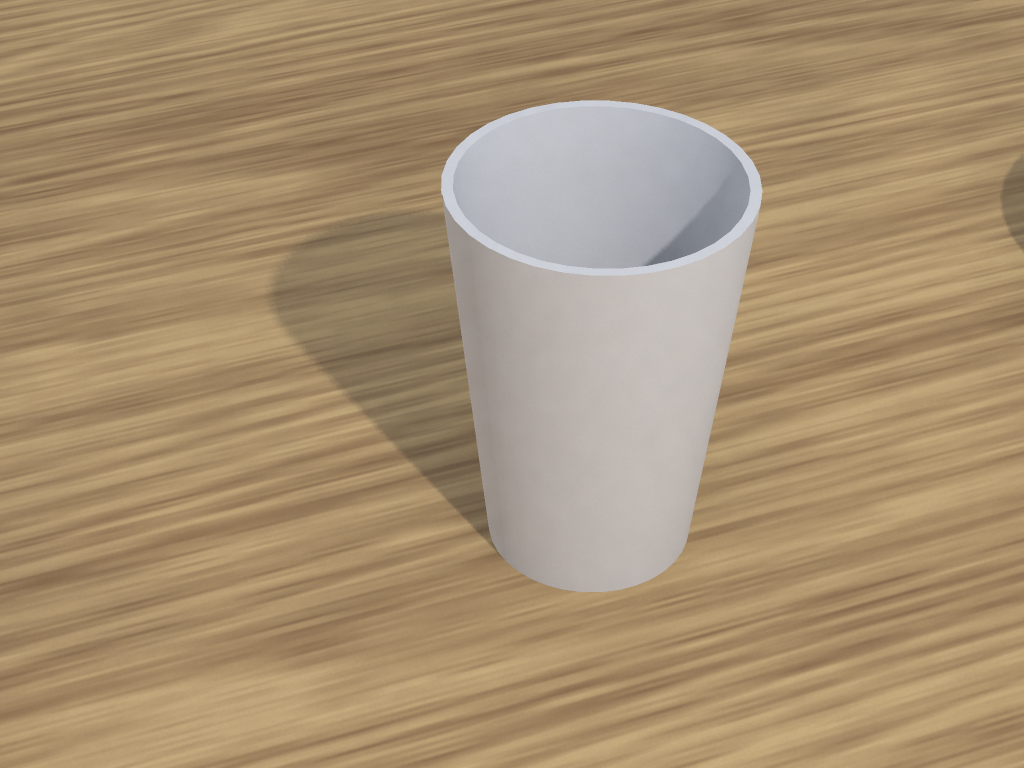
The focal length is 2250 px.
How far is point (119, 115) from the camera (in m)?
0.812
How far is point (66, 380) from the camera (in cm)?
68.9
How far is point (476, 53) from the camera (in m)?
0.849
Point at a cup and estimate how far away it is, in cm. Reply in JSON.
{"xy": [596, 343], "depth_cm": 55.2}
